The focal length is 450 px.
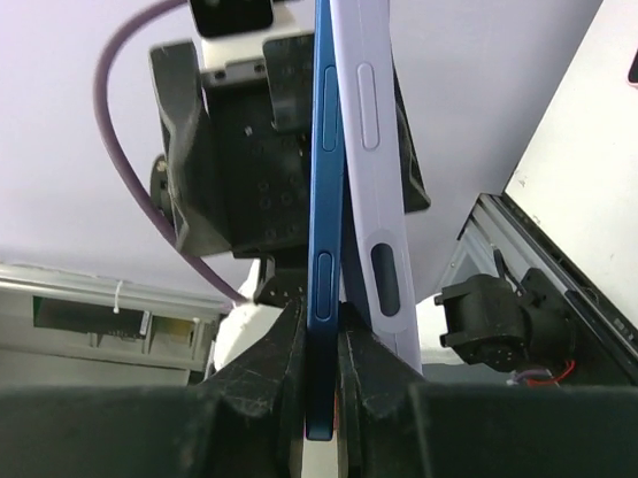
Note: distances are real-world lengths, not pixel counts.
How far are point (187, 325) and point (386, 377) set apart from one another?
3.04m

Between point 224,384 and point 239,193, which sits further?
point 239,193

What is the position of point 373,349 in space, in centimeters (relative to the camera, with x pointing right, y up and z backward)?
(1.2, -2.4, -9.7)

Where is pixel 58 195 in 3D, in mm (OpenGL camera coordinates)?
(-373, 61, -655)

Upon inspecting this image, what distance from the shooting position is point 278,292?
1.160 feet

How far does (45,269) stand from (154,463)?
0.80 meters

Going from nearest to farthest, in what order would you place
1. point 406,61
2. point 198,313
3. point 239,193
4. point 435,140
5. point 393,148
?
point 393,148
point 239,193
point 406,61
point 435,140
point 198,313

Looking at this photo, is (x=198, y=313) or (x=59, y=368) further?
(x=59, y=368)

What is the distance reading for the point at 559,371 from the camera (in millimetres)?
478

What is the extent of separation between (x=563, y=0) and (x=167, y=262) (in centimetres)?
67.4

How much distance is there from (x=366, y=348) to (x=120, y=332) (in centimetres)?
93.2

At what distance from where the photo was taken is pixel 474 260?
708mm

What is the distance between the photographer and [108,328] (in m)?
0.89

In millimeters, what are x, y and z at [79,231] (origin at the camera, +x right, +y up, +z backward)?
(-359, 11, -688)

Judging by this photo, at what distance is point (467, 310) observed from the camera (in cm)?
44.9

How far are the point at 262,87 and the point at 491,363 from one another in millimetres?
365

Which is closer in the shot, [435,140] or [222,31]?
[222,31]

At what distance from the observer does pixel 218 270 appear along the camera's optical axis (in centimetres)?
74.9

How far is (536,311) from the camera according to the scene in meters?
0.47

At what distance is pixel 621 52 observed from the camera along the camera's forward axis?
0.49m

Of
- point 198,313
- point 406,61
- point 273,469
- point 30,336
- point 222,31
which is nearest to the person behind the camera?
point 273,469

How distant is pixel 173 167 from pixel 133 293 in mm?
652

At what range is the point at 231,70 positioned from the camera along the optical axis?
0.23 metres
